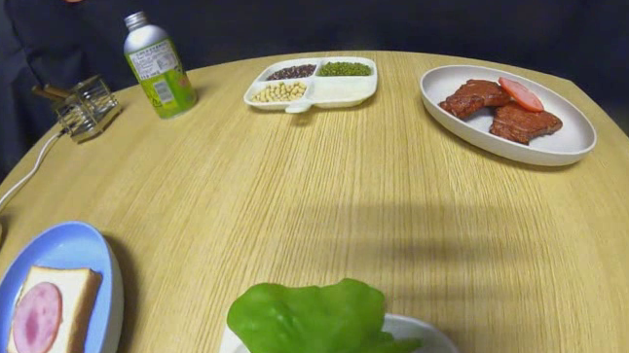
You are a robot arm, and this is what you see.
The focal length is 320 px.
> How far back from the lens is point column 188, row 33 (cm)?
63.7
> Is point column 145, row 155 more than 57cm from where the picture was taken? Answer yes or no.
no
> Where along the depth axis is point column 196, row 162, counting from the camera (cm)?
32.1
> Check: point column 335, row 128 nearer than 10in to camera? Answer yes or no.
no
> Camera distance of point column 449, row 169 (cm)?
25.4
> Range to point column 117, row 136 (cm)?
43.5
